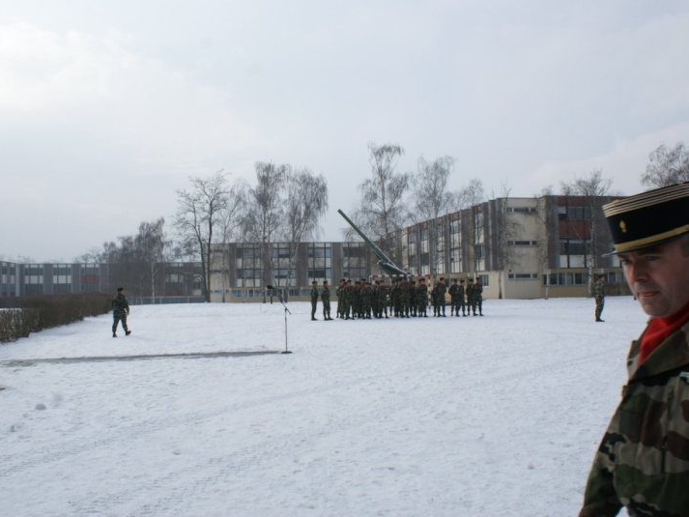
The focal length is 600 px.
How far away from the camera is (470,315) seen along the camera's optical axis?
2899cm

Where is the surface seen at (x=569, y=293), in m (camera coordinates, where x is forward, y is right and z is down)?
(58.02, 21.72, 3.35)

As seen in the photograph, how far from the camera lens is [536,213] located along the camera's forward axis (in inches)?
2295

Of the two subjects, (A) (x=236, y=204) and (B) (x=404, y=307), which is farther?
(A) (x=236, y=204)

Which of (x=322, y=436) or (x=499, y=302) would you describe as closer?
(x=322, y=436)

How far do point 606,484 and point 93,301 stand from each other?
123 feet

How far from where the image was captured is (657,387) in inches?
68.4

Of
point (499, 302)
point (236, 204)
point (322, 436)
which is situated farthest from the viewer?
point (236, 204)

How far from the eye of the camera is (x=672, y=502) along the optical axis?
63.5 inches

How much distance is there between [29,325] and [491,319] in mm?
17906

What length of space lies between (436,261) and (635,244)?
56.9 meters

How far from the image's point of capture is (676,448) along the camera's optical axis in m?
1.62

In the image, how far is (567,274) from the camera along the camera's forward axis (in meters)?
58.4

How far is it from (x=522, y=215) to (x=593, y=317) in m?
34.2

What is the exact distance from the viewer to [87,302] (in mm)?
33772

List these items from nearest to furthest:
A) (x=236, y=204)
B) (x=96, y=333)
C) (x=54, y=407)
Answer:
(x=54, y=407) < (x=96, y=333) < (x=236, y=204)

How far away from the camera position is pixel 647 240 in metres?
1.79

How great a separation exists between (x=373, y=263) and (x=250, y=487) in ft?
189

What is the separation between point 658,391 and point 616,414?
0.17 meters

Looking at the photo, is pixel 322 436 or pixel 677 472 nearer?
pixel 677 472

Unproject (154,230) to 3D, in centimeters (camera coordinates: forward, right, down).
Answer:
(7860, -2511, -370)

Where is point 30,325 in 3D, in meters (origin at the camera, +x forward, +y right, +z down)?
(21.41, -11.32, 2.40)

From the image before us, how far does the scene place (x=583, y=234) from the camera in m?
57.8
